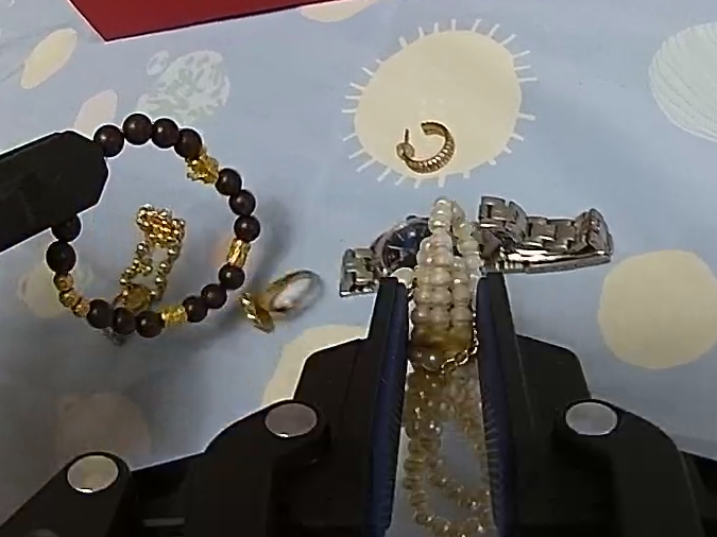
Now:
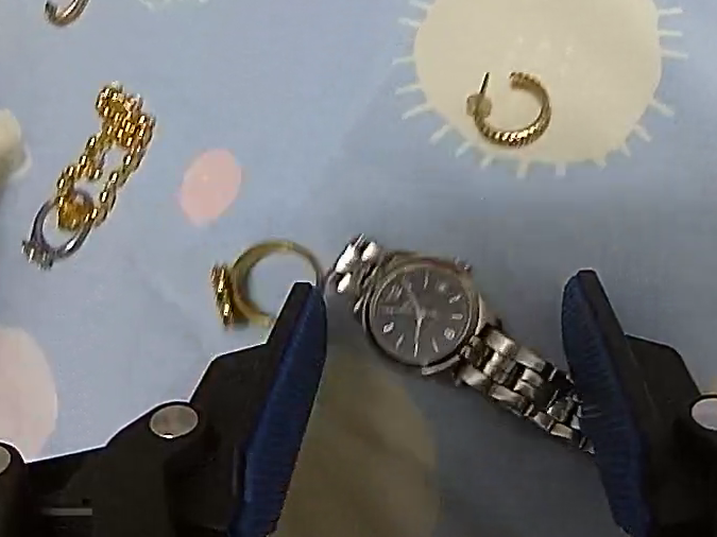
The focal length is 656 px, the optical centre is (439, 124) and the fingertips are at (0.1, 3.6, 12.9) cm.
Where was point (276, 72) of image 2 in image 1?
[264, 167]
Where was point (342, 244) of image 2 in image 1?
[339, 258]
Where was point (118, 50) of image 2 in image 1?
[143, 182]
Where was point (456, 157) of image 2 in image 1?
[397, 186]
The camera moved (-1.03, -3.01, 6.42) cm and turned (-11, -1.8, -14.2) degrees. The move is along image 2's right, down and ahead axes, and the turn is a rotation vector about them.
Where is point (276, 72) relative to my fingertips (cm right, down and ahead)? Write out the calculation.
Match in image 1: (264, 167)
Lens distortion: small
Without the rotation = (264, 167) rotated by (11, 1.8, 14.2) degrees = (294, 0)
Disparity in y = 0 - 72 = -72 px
Pixels from centre = 0 - 124 = -124 px
Depth = (focal length * move down - pixels from centre * move ahead) / disparity = (656 * (-3.01) - (-124) * 6.42) / (-72) = (-1974.56 - (-796.08)) / (-72) = -1178.48 / (-72) = 16.4 cm
Right of the camera = (x - centre x) * depth / focal length = (276 - 439) * 16.4 / 656 = -4.1 cm
Down from the camera = (y - centre y) * depth / focal length = (72 - 124) * 16.4 / 656 = -1.3 cm
Offset = (right, down, depth) - fingertips = (-4.1, -1.3, 16.4) - (0.1, 3.6, 12.9) = (-4.2, -4.9, 3.5) cm
Would closing now pinch that exact spot? no
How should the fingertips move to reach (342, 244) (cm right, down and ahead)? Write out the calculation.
Match in image 1: (339, 258)
Lens distortion: small
Without the rotation = (339, 258) rotated by (11, 1.8, 14.2) degrees = (348, 106)
Disparity in y = 106 - 244 = -138 px
Pixels from centre = 106 - 124 = -18 px
Depth = (focal length * move down - pixels from centre * move ahead) / disparity = (656 * (-3.01) - (-18) * 6.42) / (-138) = (-1974.56 - (-115.56)) / (-138) = -1859 / (-138) = 13.5 cm
Right of the camera = (x - centre x) * depth / focal length = (342 - 439) * 13.5 / 656 = -2.0 cm
Down from the camera = (y - centre y) * depth / focal length = (244 - 124) * 13.5 / 656 = 2.5 cm
Offset = (right, down, depth) - fingertips = (-2.0, 2.5, 13.5) - (0.1, 3.6, 12.9) = (-2.1, -1.1, 0.6) cm
Would closing now pinch that exact spot? maybe
